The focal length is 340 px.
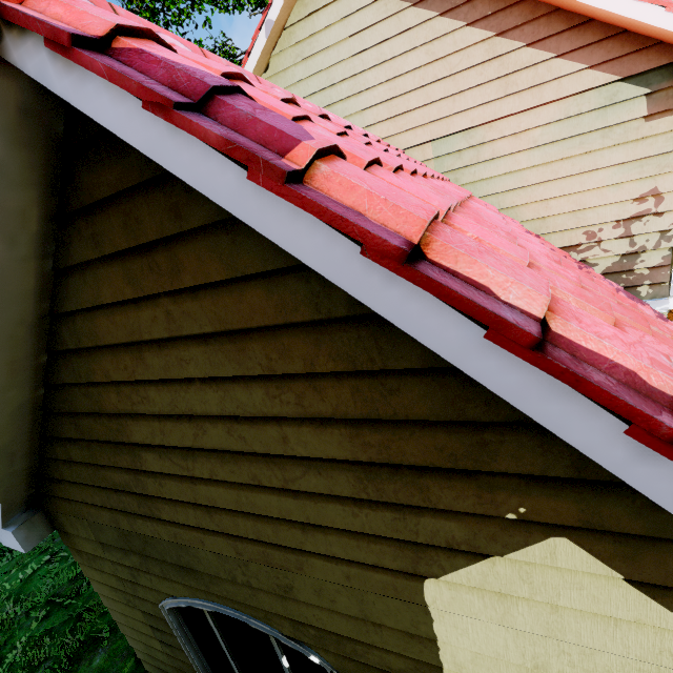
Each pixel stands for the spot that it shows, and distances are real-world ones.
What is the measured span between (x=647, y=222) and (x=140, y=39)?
6.19 meters

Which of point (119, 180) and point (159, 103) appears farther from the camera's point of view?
point (119, 180)

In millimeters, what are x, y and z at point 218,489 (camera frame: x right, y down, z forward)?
(-796, 1029, 2264)

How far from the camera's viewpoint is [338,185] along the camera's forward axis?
1.04 meters

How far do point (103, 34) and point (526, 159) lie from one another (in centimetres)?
548

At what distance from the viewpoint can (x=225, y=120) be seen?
108cm

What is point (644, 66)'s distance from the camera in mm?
4180

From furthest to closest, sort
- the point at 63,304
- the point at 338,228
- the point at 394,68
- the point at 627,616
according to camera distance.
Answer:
the point at 394,68
the point at 63,304
the point at 627,616
the point at 338,228

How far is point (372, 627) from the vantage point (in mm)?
2168

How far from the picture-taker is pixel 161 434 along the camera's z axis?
2.26 meters

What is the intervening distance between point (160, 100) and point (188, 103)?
0.08 m

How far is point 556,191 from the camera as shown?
497 centimetres

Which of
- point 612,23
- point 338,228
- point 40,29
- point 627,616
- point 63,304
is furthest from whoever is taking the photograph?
point 612,23

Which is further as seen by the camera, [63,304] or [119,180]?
[63,304]

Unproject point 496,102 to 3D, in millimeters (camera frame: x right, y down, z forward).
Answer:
(2306, -3365, 4840)

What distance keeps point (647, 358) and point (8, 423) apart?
380 centimetres

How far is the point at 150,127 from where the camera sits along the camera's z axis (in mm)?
1077

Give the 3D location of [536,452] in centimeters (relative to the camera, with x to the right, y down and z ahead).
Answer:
(79, 46, 133)

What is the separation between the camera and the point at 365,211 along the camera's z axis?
1015mm

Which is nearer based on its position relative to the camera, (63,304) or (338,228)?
(338,228)

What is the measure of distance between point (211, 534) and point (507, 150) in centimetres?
602

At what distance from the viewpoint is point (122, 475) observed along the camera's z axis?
8.85 feet

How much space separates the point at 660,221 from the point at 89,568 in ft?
27.7
